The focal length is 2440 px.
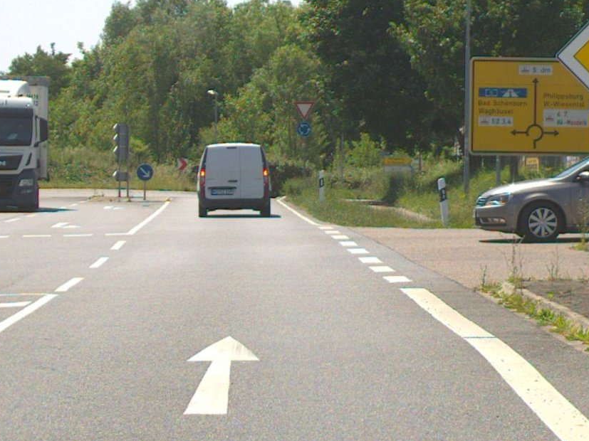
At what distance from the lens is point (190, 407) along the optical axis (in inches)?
567

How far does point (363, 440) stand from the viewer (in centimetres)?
1281

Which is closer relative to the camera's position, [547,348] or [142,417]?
[142,417]

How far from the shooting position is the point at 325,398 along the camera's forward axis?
1485cm

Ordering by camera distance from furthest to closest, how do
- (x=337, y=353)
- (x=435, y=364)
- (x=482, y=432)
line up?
1. (x=337, y=353)
2. (x=435, y=364)
3. (x=482, y=432)

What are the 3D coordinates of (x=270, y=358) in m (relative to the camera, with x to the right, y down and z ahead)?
(-0.17, 0.97, 17.37)

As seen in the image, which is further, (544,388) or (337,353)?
(337,353)

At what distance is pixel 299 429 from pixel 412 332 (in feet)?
20.4

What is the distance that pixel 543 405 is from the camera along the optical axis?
14.3m

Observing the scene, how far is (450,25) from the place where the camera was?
69784 millimetres

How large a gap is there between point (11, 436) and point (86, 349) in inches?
204

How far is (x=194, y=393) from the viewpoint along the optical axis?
50.0 ft

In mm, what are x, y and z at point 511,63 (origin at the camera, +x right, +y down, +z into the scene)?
(5420, -3908, 60950)

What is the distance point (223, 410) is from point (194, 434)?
3.62 ft

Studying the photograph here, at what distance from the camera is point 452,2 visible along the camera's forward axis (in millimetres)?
71033

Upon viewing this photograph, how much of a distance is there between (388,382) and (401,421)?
206cm

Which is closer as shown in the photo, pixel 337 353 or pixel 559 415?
pixel 559 415

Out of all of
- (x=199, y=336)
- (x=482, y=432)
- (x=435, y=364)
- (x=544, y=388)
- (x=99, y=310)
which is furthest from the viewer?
(x=99, y=310)

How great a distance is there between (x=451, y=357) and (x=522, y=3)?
174ft

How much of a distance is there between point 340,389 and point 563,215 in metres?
21.6

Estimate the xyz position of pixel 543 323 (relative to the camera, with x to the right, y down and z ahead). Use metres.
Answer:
(2.09, 0.86, 20.59)

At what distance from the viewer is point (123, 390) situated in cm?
1531

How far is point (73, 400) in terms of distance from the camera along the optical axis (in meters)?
14.9
